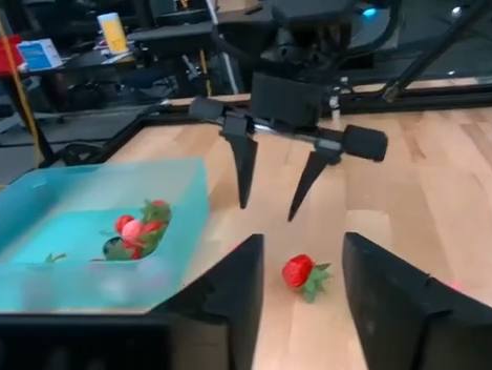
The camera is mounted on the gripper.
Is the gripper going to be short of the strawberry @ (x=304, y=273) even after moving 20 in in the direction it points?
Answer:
no
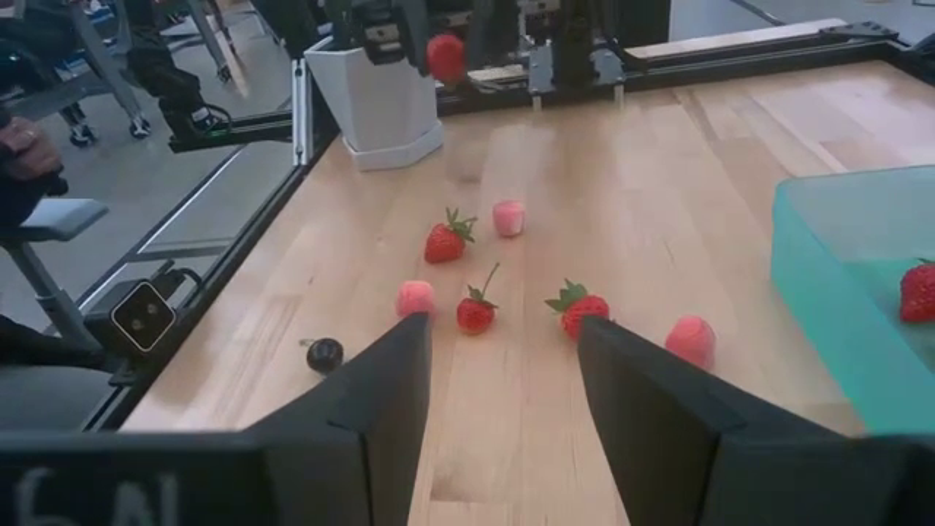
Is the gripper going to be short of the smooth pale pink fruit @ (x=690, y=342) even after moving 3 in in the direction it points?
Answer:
yes
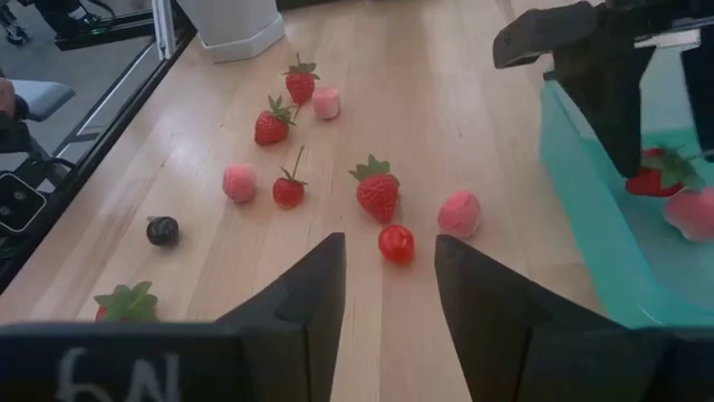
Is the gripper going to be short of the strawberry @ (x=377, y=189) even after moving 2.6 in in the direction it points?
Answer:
yes
